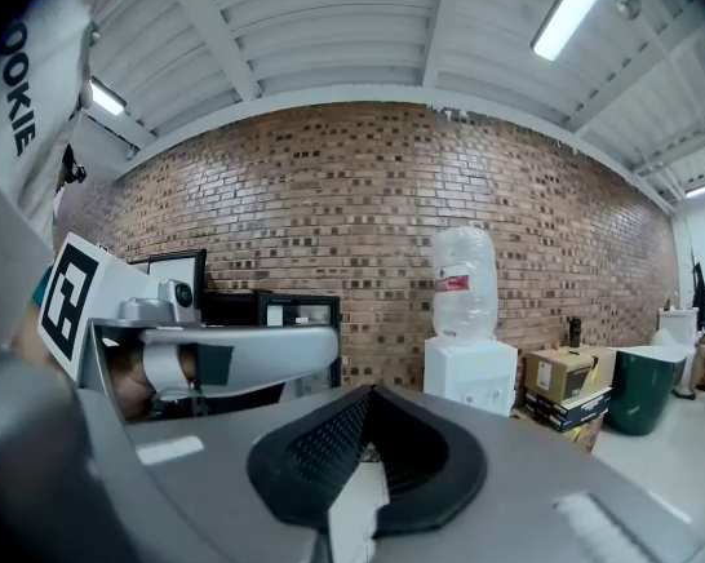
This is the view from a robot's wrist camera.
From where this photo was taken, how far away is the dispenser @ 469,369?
I'd estimate 54.9 centimetres.
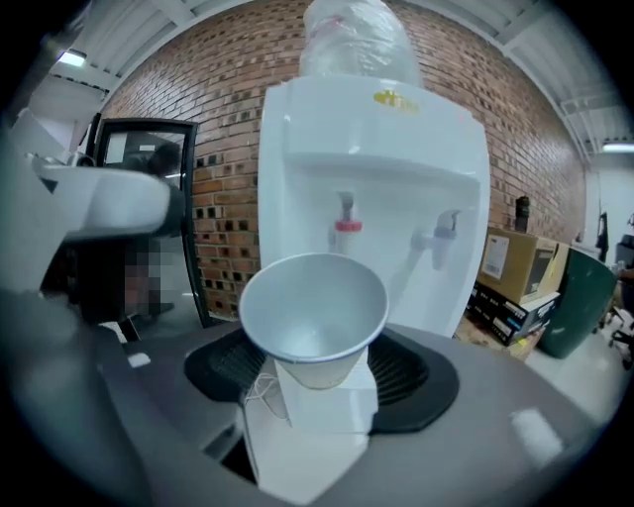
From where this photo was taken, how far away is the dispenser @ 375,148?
I'd estimate 12.2 centimetres.
